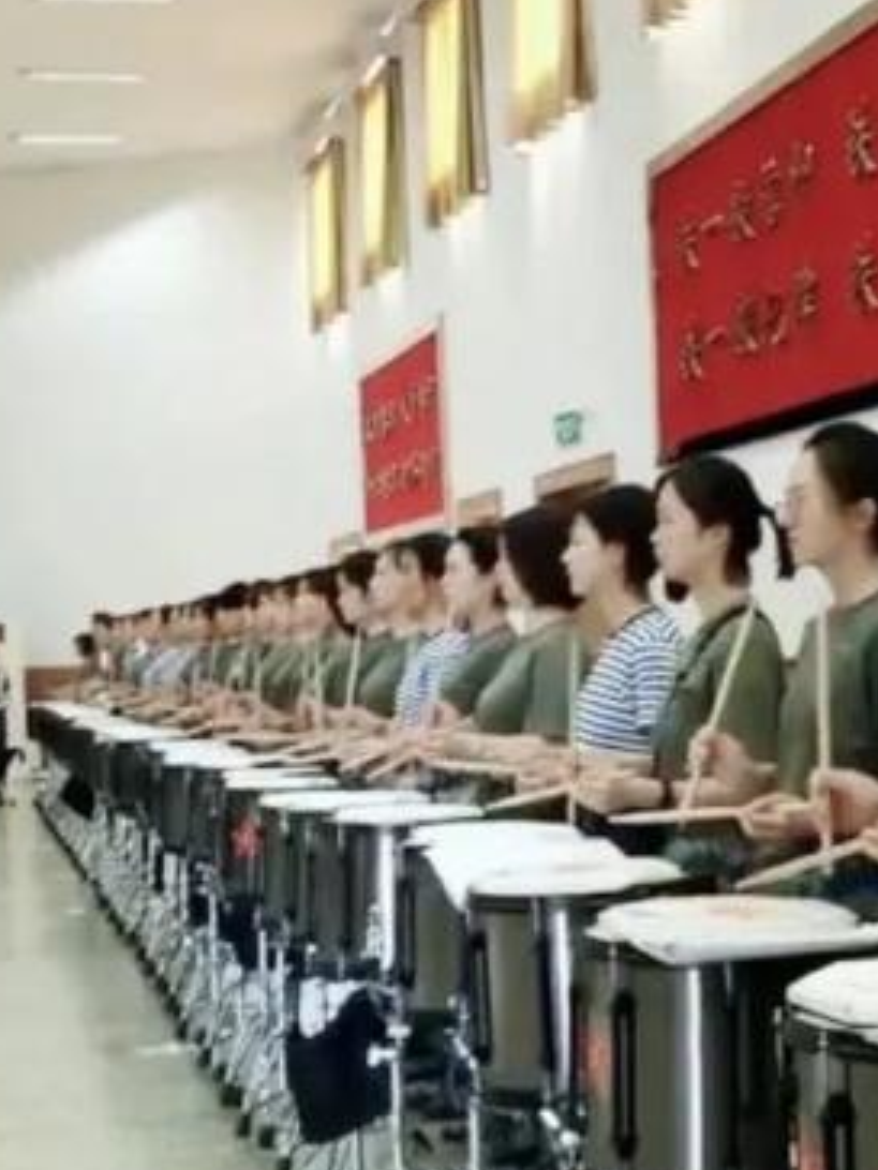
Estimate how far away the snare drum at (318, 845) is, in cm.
428.5
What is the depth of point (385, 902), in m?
3.758
